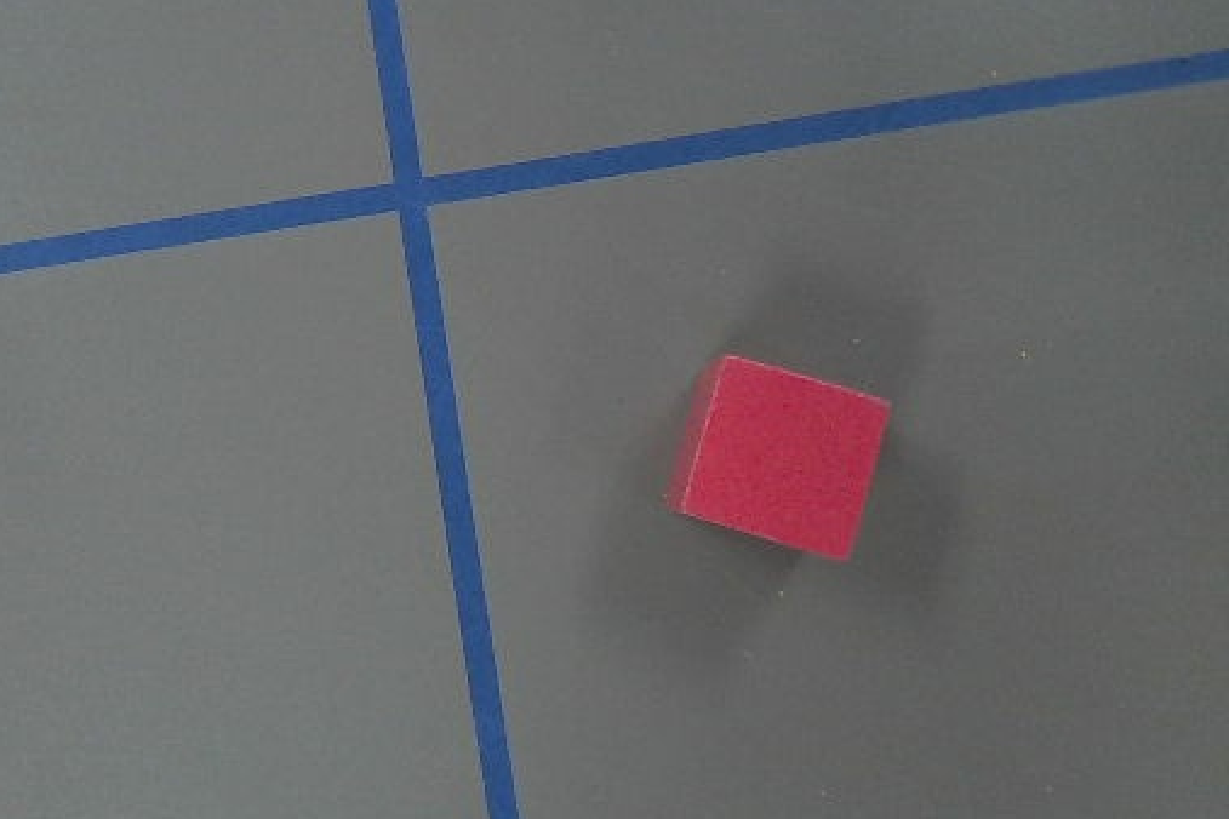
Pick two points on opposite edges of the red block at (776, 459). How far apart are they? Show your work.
Physical span ≈ 4.9 cm
Edges: (755, 534), (800, 376)
Span in the image = √((800 − 755)² + (534 − 376)²) = 164 px
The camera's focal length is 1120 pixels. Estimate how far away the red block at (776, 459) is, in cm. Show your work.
Depth = focal length × physical span ÷ span in the image = 1120 × 4.9 ÷ 164 = 33.5 cm
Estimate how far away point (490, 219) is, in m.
0.392
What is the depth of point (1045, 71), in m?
0.387
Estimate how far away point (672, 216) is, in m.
0.389
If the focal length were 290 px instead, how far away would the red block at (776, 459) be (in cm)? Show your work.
Depth = focal length × physical span ÷ span in the image = 290 × 4.9 ÷ 164 = 8.7 cm
